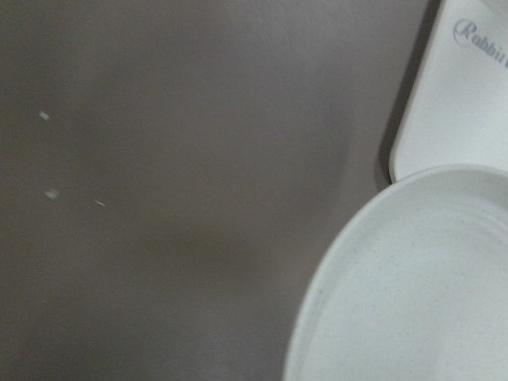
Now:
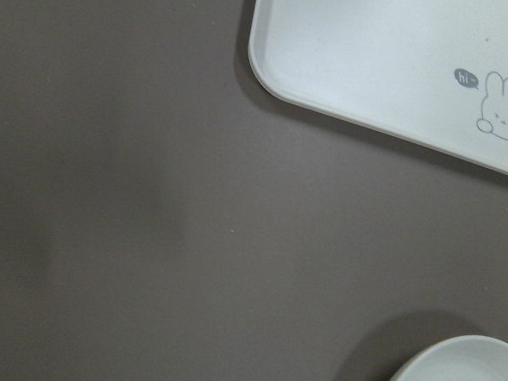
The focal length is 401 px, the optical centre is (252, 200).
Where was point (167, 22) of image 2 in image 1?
[333, 123]
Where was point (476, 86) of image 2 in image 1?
out of view
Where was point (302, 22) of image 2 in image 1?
[429, 127]
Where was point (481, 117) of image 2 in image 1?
out of view
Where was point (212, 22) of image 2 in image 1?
[365, 124]
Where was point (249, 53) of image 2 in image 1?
[389, 155]
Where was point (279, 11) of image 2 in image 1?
[415, 116]
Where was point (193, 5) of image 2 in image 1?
[354, 108]
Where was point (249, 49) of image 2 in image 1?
[390, 152]
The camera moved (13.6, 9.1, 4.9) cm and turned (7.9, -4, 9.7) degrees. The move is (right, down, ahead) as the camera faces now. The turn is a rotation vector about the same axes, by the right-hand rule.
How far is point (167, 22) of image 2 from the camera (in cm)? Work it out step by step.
Match in image 1: (333, 123)
Lens distortion: small
Without the rotation = (333, 123) rotated by (-7.9, 4, -9.7) degrees = (351, 163)
Disparity in x = 351 − 167 = 184 px
Pixels from centre = 351 − 252 = 99 px
Depth = (focal length × move right − pixels from centre × move ahead) / disparity = (401 × 13.6 − 99 × 4.9) / 184 = (5453.6 − 485.1) / 184 = 4968.5 / 184 = 27.0 cm
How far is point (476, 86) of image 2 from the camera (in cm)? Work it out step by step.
Match in image 1: out of view, so can't triangulate
Estimated depth ≈ 36.0 cm
